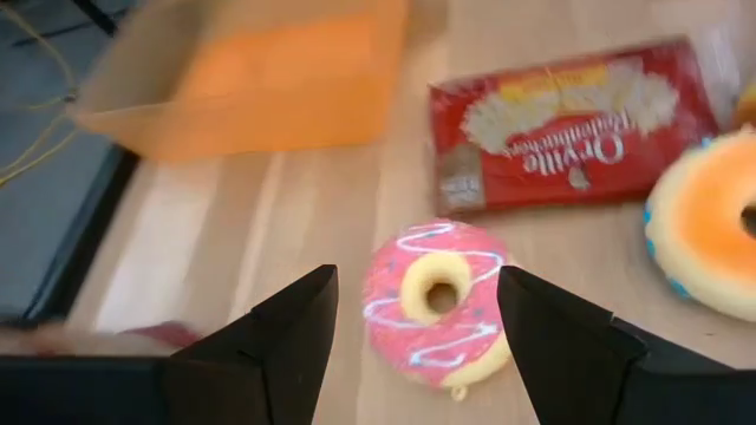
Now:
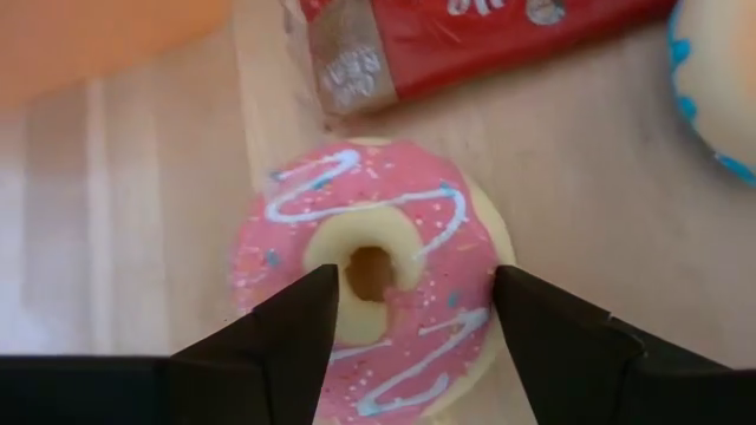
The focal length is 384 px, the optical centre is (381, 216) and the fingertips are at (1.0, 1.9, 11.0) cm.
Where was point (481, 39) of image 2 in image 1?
[540, 187]
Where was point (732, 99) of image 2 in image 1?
[671, 247]
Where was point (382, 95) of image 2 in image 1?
[476, 203]
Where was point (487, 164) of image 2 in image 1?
[531, 259]
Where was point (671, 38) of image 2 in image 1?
[643, 209]
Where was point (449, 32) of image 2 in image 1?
[522, 179]
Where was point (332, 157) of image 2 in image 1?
[440, 224]
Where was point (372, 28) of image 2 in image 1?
[478, 166]
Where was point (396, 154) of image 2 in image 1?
[474, 230]
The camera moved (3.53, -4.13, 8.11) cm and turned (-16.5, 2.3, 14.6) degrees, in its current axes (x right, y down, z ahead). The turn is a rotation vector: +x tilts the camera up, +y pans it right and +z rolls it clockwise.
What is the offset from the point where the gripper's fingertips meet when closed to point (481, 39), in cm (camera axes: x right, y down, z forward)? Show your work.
In image 1: (540, 187)
Lens distortion: small
Without the rotation = (540, 187) rotated by (16.5, -2.3, -14.6) degrees = (507, 31)
Disparity in x = 507 - 481 = 26 px
Pixels from centre = 507 - 381 = 126 px
Depth = (focal length * move right - pixels from centre * move ahead) / disparity = (384 * 3.53 - 126 * 8.11) / 26 = (1355.52 - 1021.86) / 26 = 333.66 / 26 = 12.8 cm
Right of the camera = (x - centre x) * depth / focal length = (481 - 381) * 12.8 / 384 = 3.3 cm
Down from the camera = (y - centre y) * depth / focal length = (39 - 216) * 12.8 / 384 = -5.9 cm
From the fingertips = (right, down, depth) - fingertips = (3.3, -5.9, 12.8) - (1.0, 1.9, 11.0) = (2.3, -7.8, 1.8) cm
Between the fingers? no
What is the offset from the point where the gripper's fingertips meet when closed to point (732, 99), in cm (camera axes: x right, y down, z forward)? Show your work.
In image 1: (671, 247)
Lens distortion: small
Without the rotation = (671, 247) rotated by (16.5, -2.3, -14.6) degrees = (644, 63)
Disparity in x = 644 - 732 = -88 px
Pixels from centre = 644 - 381 = 263 px
Depth = (focal length * move right - pixels from centre * move ahead) / disparity = (384 * 3.53 - 263 * 8.11) / (-88) = (1355.52 - 2132.93) / (-88) = -777.41 / (-88) = 8.8 cm
Right of the camera = (x - centre x) * depth / focal length = (732 - 381) * 8.8 / 384 = 8.0 cm
Down from the camera = (y - centre y) * depth / focal length = (99 - 216) * 8.8 / 384 = -2.7 cm
From the fingertips = (right, down, depth) - fingertips = (8.0, -2.7, 8.8) - (1.0, 1.9, 11.0) = (7.0, -4.6, -2.2) cm
Between the fingers? no
